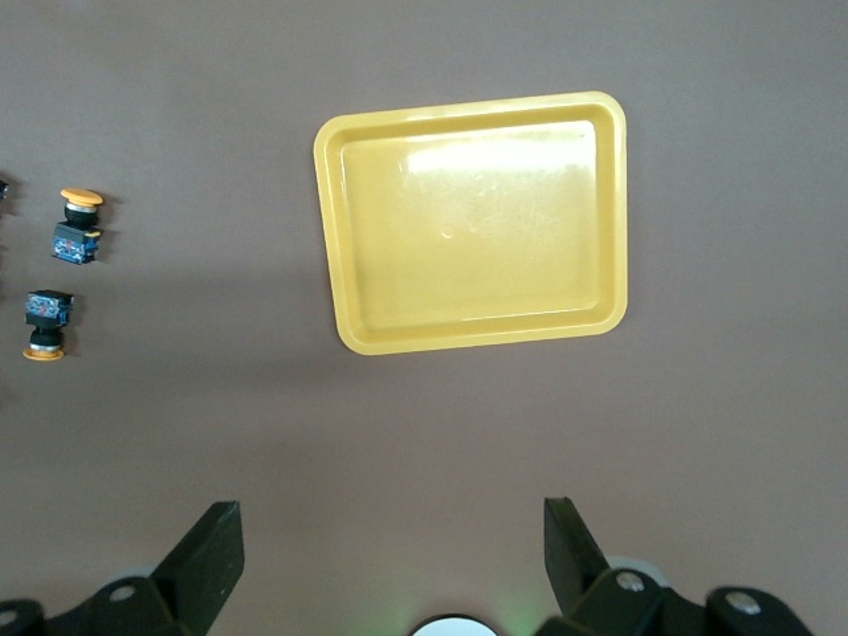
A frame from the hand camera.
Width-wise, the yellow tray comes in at 33.3 cm.
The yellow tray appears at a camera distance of 58.7 cm.
